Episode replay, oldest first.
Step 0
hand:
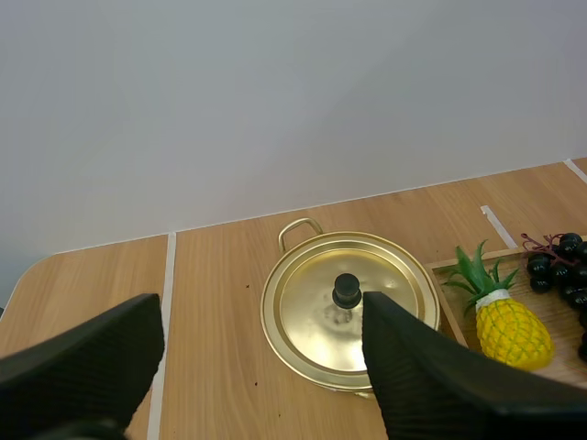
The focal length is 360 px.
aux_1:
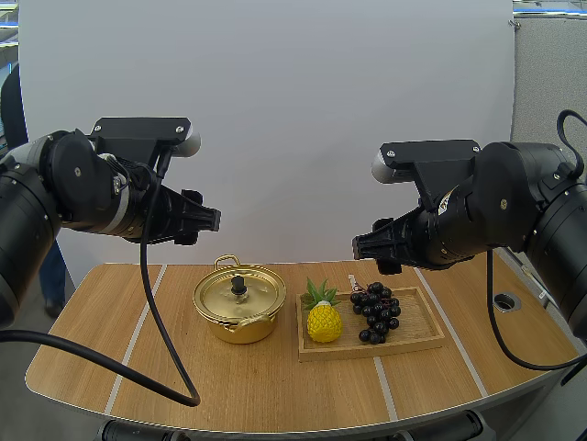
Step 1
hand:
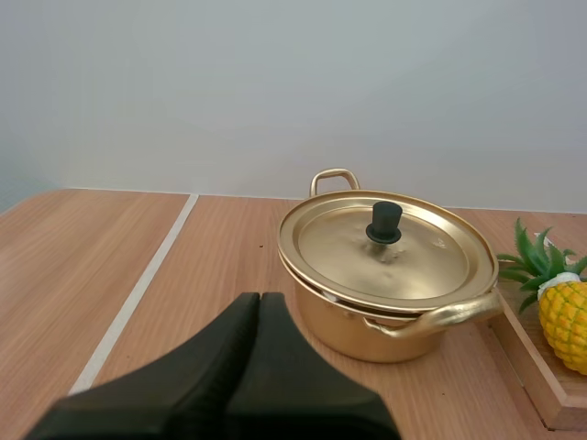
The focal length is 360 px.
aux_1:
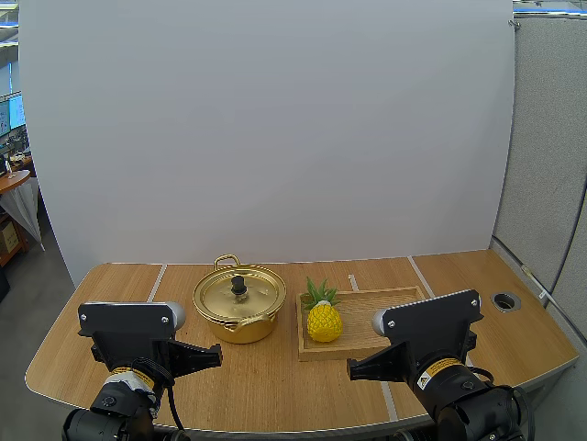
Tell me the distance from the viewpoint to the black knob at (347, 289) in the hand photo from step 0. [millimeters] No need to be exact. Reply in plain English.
325 mm from the camera.
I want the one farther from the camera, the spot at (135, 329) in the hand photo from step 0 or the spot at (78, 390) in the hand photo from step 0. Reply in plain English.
That would be the spot at (135, 329) in the hand photo from step 0.
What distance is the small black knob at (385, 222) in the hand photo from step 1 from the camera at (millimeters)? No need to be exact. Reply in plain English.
Looks like 272 mm.
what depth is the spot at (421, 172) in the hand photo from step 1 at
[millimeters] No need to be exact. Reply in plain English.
474 mm or so.
